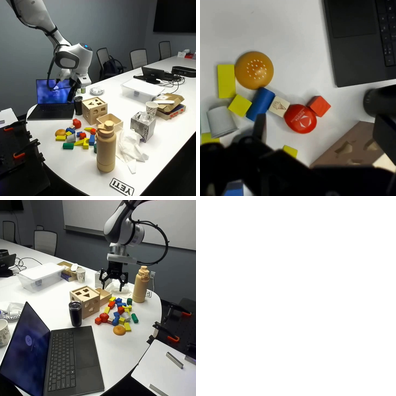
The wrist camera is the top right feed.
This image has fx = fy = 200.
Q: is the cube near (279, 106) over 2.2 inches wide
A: No
